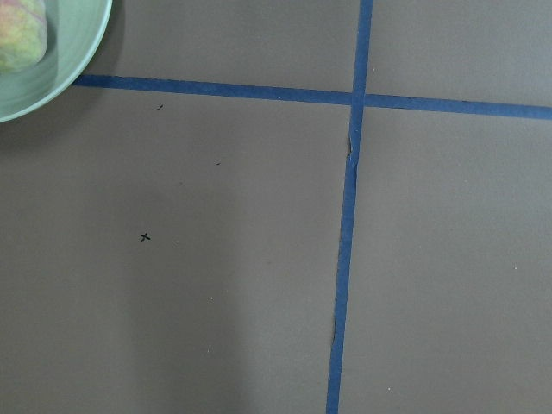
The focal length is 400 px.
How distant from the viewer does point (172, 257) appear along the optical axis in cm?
33.1

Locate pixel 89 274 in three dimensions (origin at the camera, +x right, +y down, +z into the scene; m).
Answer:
(-0.156, 0.057, 0.331)

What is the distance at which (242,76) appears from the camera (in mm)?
322

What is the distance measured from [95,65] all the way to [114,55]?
0.017 metres

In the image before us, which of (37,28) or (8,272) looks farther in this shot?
(8,272)

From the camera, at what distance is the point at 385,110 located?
0.324m

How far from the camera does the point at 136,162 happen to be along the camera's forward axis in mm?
326

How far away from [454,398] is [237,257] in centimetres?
22.1

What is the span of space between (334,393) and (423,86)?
0.266 meters

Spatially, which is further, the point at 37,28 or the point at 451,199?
the point at 451,199

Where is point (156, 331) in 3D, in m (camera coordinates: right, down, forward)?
(-0.101, 0.106, 0.335)

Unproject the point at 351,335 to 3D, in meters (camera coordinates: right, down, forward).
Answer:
(0.063, 0.110, 0.336)

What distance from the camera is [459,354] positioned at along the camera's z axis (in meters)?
0.337

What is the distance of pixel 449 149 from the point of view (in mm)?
327

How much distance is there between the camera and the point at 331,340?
1.102 ft

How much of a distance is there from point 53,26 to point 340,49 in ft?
0.740

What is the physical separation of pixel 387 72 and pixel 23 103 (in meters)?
0.281

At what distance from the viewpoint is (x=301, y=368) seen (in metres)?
0.337

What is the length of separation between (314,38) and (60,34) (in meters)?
0.197

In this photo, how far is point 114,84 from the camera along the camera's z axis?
32.2 centimetres
